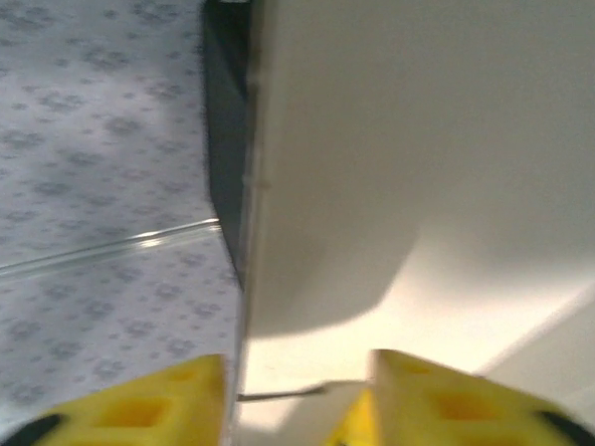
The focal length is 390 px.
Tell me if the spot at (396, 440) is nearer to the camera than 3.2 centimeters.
No.

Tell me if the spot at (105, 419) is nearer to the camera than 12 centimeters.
Yes.

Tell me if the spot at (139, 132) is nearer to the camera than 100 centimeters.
Yes.

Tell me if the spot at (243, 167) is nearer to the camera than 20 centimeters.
No.

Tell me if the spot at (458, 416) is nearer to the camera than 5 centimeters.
No.

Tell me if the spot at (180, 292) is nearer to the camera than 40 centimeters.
No.

